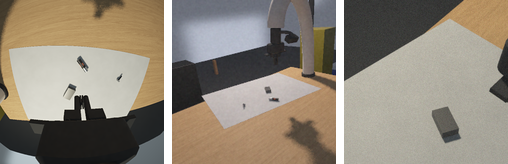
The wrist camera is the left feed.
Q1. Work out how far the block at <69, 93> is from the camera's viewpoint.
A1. ~34 centimeters

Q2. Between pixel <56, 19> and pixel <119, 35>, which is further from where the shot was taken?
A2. Pixel <119, 35>

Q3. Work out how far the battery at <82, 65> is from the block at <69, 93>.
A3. ~12 centimeters

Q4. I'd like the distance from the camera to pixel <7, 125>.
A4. ~169 centimeters

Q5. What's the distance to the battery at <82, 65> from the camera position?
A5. ~29 centimeters

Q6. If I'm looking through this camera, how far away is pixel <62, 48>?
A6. ~28 centimeters

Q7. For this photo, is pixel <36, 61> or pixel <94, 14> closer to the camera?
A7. Pixel <94, 14>

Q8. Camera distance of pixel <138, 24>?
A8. ~24 centimeters

